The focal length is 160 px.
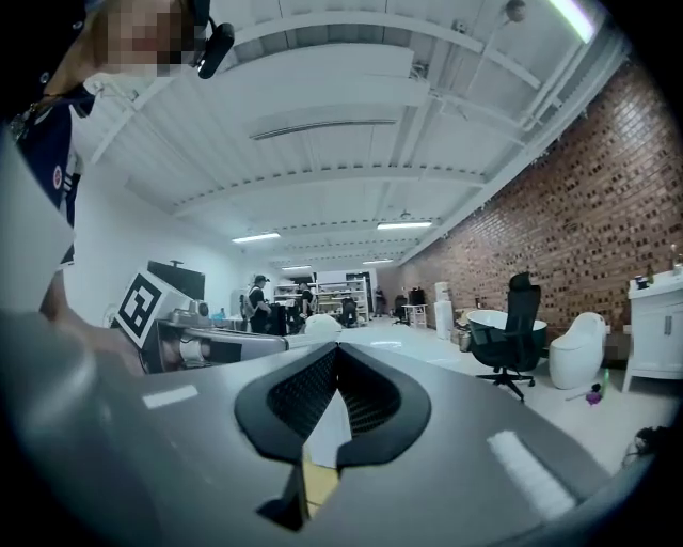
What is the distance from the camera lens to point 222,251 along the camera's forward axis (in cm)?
377.3

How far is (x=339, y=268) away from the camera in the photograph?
4.742 meters

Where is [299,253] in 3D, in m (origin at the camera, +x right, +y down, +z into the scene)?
(-1.196, -0.410, 4.557)

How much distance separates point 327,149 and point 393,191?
1.437m

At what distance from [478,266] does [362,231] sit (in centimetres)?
260.4

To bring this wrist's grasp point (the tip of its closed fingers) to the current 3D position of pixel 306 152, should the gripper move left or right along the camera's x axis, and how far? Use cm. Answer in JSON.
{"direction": "left", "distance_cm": 43.8}

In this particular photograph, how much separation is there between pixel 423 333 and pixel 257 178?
489.5 centimetres

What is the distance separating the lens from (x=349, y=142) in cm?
171.7

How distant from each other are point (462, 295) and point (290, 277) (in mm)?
4515

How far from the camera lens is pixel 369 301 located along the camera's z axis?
16.432 ft

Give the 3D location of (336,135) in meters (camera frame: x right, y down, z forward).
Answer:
(-0.052, -1.560, 1.599)

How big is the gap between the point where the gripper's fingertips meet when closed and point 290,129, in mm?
1814

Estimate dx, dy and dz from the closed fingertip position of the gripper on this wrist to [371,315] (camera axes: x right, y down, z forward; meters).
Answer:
(0.975, 1.447, 4.850)

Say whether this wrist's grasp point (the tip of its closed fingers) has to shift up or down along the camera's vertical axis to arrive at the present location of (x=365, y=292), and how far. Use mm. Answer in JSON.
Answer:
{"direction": "down", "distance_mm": 660}

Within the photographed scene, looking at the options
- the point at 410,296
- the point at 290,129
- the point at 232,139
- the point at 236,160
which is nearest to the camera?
the point at 290,129

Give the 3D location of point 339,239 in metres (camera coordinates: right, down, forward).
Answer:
(-0.036, -0.791, 4.508)

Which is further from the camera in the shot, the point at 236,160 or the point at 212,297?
the point at 212,297

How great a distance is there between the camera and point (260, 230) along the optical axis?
383.3 cm

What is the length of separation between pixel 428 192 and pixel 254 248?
4.540 meters

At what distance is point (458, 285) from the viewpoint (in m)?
3.053

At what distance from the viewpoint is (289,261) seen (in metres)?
4.710

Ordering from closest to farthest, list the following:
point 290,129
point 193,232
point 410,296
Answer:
point 290,129 → point 193,232 → point 410,296

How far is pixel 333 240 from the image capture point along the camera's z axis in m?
4.523

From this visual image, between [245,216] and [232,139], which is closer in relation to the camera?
[232,139]

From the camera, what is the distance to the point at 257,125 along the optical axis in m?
1.322

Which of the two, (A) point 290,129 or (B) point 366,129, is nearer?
(A) point 290,129

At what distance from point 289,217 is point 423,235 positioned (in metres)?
3.662
